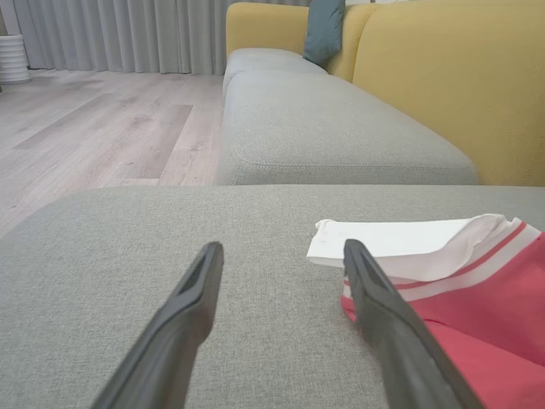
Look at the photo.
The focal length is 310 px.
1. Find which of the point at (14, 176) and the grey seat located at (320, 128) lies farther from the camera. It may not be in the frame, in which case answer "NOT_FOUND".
In terms of distance to the camera, between the point at (14, 176) and the grey seat located at (320, 128) the larger belongs to the point at (14, 176).
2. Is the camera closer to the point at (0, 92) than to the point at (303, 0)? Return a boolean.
True
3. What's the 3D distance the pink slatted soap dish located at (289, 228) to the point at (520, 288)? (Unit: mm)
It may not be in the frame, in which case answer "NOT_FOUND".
NOT_FOUND
